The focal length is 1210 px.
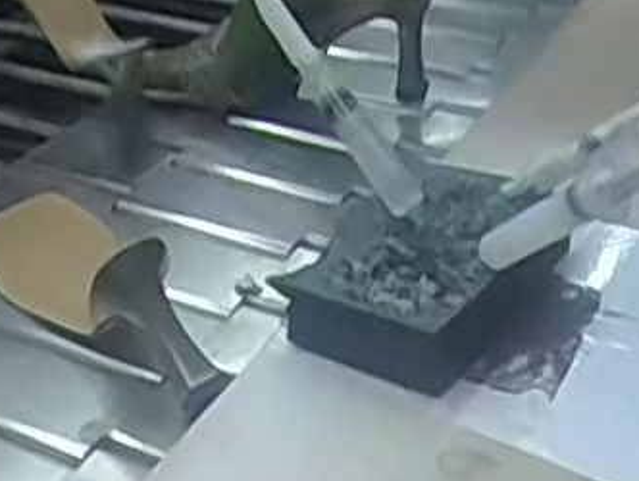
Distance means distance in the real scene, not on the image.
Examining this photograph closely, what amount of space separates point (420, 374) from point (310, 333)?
0.053 meters

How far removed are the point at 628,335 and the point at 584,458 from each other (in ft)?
0.285

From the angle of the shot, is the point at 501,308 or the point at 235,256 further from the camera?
the point at 235,256

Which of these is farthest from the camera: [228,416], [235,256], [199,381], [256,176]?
[256,176]

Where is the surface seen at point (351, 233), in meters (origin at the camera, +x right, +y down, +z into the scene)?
(0.014, -0.003, 0.541)

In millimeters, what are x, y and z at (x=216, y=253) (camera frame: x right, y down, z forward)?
(-60, 7, 708)

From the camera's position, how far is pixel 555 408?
19.31 inches

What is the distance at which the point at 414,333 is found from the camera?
1.609 ft

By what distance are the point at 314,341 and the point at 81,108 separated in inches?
18.03

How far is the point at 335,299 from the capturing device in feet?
1.656

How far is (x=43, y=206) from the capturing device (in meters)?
0.720

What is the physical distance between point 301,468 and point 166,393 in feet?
0.488

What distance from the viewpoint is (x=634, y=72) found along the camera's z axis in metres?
0.769

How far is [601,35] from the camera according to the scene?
785 millimetres

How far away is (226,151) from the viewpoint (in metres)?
0.827

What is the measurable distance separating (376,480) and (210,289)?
270mm

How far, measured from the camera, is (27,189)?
782 mm

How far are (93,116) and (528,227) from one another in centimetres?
50.0

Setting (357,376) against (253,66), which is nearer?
(357,376)

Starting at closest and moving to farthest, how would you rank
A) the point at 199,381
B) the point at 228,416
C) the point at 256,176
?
the point at 228,416
the point at 199,381
the point at 256,176

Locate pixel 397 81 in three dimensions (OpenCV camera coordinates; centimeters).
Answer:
(5.8, -11.8, 90.5)

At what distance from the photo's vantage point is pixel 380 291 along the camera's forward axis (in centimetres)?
51.6

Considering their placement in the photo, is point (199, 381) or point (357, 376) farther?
point (199, 381)
